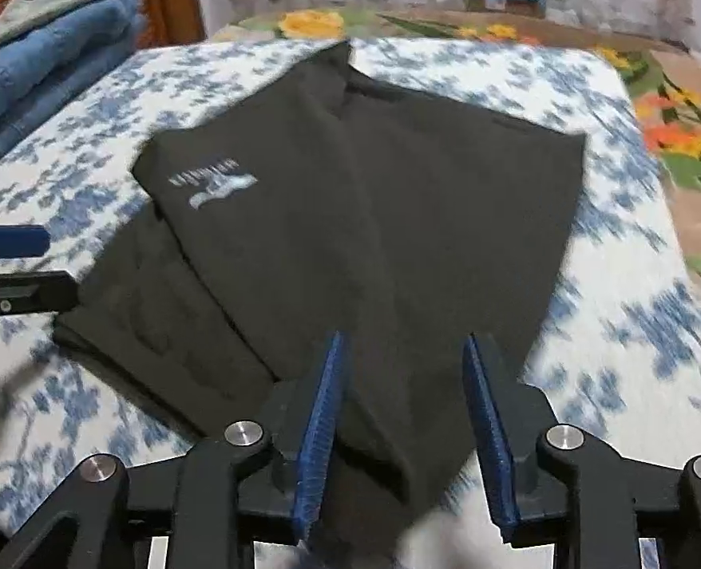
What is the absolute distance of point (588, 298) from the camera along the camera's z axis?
0.20 meters

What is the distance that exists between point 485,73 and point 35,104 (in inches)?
16.95

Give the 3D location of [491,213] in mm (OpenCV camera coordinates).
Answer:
(70, -35, 235)

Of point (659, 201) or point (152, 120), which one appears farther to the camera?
point (152, 120)

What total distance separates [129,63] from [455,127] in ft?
1.37

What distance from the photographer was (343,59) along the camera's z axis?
35.2 cm

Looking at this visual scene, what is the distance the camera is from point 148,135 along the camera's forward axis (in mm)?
352

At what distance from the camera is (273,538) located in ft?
0.23

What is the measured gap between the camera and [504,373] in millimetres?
98

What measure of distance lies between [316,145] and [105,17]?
0.36 m

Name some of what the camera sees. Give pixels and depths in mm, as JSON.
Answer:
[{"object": "bedspread", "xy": [639, 325], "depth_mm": 181}]

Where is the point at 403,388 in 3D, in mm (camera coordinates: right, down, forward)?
(19, 38, 175)

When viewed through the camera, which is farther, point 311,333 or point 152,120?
point 152,120

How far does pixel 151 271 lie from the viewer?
21.9 centimetres

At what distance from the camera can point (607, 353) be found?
0.577 feet

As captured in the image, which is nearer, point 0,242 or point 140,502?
point 140,502

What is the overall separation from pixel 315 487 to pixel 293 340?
0.367ft

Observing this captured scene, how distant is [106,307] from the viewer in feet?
0.69
